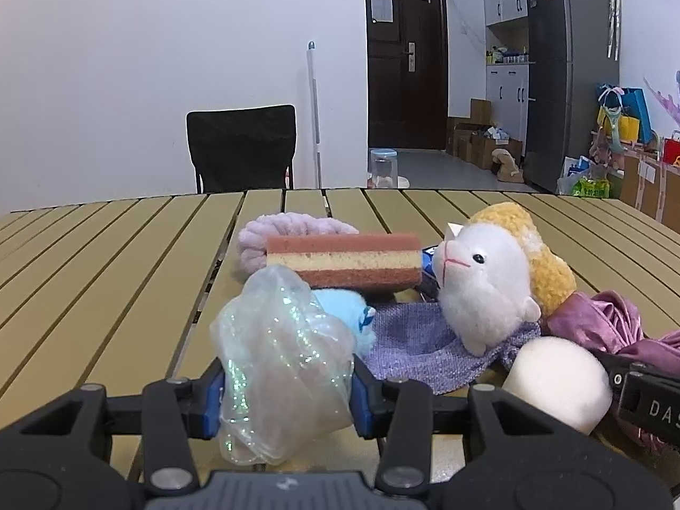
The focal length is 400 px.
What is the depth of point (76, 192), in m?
1.812
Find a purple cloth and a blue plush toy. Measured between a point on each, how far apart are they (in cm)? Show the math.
Purple cloth: pixel (416, 344), depth ≈ 22.1 cm
Blue plush toy: pixel (348, 305), depth ≈ 21.2 cm
Offset in the image plane ≈ 4.9 cm
Depth offset = 22.1 - 21.2 = 0.9 cm
Total distance = √(offset in the image plane² + depth offset²) = √(4.9² + 0.9²) = 5.0 cm
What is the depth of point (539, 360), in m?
0.166
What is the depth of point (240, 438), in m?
0.123
